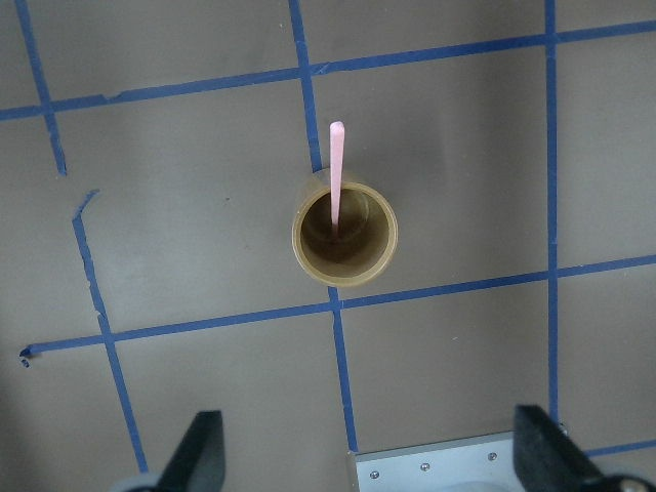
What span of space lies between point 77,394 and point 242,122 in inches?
13.75

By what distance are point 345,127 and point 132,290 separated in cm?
27.6

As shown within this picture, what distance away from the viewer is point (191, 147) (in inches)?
18.23

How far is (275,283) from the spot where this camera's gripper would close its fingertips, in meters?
0.350

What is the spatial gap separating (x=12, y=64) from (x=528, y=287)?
1.827 ft

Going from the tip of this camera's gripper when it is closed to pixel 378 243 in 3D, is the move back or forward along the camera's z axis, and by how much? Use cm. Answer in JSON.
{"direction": "forward", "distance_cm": 23.8}

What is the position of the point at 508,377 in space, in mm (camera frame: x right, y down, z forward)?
(205, 151, 546)

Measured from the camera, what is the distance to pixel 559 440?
0.122 m

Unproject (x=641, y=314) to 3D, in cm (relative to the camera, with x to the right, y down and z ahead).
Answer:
(34.9, 7.7, 53.3)

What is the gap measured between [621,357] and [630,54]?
0.328 m

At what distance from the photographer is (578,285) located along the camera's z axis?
0.520m

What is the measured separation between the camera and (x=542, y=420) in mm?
132

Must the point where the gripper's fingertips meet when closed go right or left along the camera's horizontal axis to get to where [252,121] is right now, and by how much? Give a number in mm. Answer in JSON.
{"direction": "left", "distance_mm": 86}

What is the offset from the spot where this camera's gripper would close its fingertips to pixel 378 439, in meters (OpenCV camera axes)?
(0.045, 0.169, 0.399)

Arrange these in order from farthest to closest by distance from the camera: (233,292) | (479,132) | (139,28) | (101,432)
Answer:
(101,432) → (233,292) → (479,132) → (139,28)

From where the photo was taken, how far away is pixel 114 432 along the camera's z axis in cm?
53.9

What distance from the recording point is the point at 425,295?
1.689 ft

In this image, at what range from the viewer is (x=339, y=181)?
0.327 metres

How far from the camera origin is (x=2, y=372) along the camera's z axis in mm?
514

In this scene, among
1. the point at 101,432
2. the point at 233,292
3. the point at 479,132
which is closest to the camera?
the point at 479,132

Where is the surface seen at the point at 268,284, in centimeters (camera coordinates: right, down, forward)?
(-6.5, 4.0, 50.3)

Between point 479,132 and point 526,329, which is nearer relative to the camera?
point 479,132

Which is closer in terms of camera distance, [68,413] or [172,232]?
[172,232]

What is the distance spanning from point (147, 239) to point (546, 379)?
18.47 inches

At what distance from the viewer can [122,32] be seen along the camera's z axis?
43.4cm
